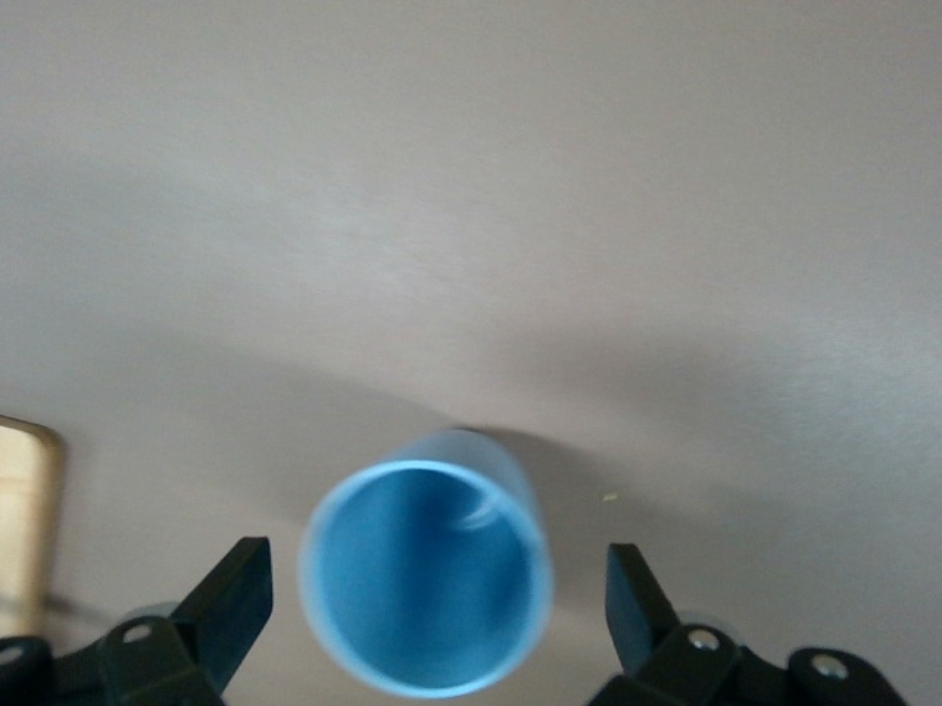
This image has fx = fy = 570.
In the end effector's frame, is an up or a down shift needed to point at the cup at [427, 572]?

Down

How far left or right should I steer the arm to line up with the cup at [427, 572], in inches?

Left by 0.4 inches

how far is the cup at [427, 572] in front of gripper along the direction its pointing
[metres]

0.083 metres

